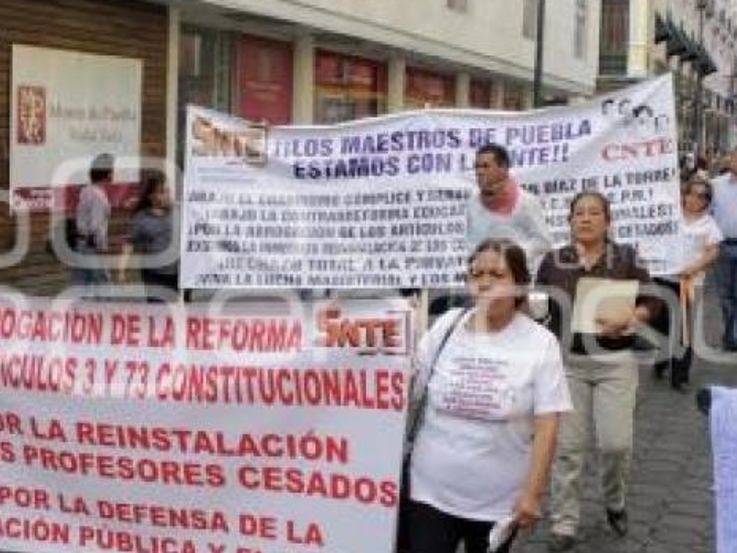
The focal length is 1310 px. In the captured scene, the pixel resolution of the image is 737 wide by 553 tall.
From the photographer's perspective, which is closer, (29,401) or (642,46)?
(29,401)

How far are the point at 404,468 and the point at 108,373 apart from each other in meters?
1.27

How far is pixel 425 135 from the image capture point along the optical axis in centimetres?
845

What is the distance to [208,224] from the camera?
8.77 meters

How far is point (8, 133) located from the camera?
44.6ft

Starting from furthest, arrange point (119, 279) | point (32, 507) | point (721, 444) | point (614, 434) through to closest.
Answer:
point (119, 279) → point (614, 434) → point (32, 507) → point (721, 444)

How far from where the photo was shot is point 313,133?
8.67 metres

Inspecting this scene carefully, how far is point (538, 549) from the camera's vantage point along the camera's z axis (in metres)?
6.20

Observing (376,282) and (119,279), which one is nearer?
(376,282)

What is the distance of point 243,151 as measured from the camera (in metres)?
8.80

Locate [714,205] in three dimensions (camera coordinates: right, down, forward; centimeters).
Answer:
(308, -63, 1161)

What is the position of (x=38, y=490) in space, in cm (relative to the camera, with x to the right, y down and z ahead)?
(-128, 83, 508)

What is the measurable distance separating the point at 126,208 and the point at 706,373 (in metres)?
7.21

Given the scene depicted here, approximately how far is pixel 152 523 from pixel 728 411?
7.41 ft

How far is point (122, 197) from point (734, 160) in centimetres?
729

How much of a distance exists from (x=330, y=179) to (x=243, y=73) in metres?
11.1

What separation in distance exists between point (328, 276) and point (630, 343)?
267 centimetres

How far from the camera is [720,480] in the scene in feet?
12.2

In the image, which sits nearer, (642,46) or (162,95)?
(162,95)

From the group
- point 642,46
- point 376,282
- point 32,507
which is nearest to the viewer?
point 32,507

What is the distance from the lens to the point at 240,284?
8639 millimetres

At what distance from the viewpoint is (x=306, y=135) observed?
868cm

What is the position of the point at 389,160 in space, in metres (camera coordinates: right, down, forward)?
(0.13, -0.75, 8.49)
